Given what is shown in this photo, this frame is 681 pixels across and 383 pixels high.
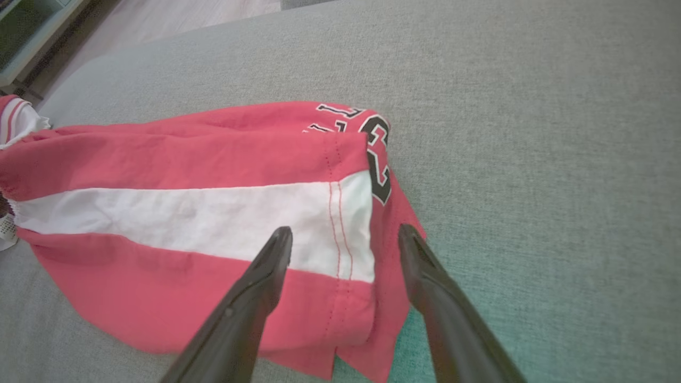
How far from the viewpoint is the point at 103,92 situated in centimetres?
32.8

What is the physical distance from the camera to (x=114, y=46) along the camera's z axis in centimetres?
133.9

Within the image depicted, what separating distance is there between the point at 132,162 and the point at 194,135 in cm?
4.3

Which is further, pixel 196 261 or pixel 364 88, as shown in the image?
pixel 364 88

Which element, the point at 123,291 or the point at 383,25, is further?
the point at 383,25

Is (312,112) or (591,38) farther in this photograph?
(591,38)

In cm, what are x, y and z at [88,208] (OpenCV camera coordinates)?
(-17.3, -0.3, 17.3)

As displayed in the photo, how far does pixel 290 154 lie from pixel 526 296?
12.7 centimetres

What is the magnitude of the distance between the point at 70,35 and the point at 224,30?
239.0 centimetres

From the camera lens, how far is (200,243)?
0.469 feet

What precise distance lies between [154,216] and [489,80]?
8.86 inches

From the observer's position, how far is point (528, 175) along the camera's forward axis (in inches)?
5.44

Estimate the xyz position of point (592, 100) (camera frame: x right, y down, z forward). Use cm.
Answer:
(14.6, -6.5, 14.6)

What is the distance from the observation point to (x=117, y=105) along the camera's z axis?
0.969 ft

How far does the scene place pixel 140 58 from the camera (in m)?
0.346

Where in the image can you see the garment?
[186,213]

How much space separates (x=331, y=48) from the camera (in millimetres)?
226

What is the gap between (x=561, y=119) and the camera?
14.5cm
